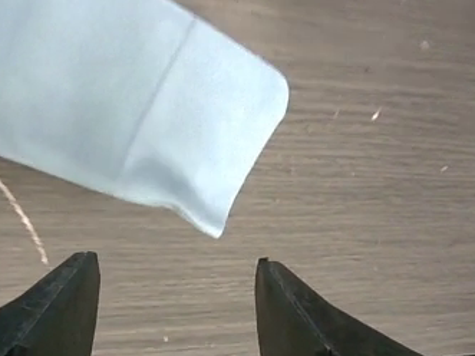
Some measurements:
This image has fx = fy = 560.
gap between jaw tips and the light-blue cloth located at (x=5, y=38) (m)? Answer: About 0.091 m
